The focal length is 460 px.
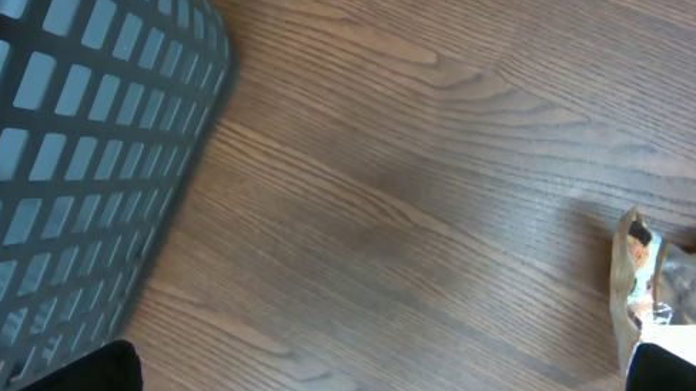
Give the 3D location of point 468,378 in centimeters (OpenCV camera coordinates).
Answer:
(10.1, 15.3, 37.7)

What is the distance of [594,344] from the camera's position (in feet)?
1.16

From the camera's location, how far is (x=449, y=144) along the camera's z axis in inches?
14.97

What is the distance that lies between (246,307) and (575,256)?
0.938 feet

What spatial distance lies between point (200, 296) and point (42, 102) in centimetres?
23.9

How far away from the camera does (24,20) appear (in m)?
0.21

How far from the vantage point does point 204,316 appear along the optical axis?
0.43 metres

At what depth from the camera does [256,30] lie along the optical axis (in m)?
0.42

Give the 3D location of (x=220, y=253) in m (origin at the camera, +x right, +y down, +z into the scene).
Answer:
(-0.115, 0.053, 0.427)

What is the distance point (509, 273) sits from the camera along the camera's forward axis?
14.54 inches

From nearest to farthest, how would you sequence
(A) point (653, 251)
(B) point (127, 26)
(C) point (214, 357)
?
(B) point (127, 26) < (A) point (653, 251) < (C) point (214, 357)

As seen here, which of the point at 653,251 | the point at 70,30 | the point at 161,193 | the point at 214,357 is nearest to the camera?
the point at 70,30

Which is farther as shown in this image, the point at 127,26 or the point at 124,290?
the point at 124,290

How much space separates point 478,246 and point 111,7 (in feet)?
0.97

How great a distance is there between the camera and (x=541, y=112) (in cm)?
36.4

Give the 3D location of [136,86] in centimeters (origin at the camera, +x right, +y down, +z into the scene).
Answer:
(-13.1, -6.8, 29.8)

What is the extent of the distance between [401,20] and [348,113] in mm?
89

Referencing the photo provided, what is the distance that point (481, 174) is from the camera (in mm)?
375

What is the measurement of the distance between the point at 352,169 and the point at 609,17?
0.24 metres

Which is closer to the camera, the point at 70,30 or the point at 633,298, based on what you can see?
the point at 70,30

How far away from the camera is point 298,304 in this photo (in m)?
0.41

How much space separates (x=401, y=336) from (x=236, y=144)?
0.22m

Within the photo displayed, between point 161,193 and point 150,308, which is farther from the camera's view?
point 150,308
